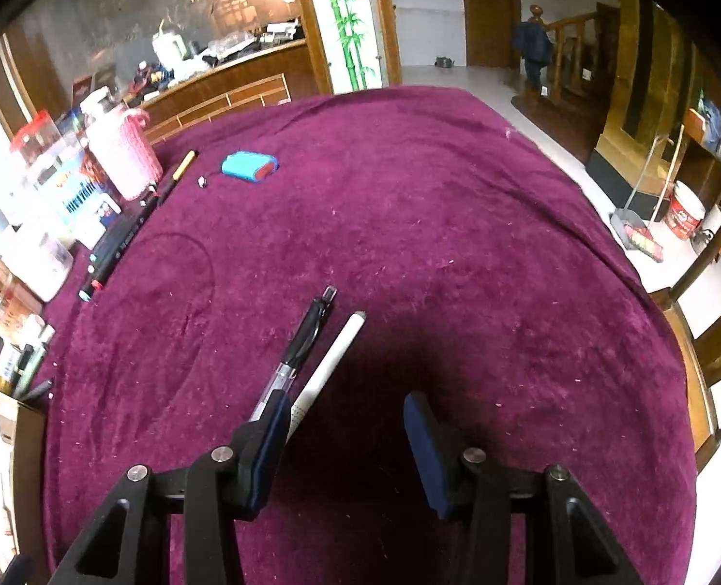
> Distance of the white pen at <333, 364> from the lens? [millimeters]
Roughly 156 millimeters
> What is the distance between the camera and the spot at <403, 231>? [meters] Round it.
Roughly 0.21 meters
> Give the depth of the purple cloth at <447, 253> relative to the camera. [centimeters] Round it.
Roughly 20 centimeters
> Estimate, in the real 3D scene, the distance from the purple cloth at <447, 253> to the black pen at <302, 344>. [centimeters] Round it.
Roughly 11 centimeters
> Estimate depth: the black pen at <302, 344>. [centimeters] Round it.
Roughly 16 centimeters
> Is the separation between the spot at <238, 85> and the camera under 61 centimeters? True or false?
False
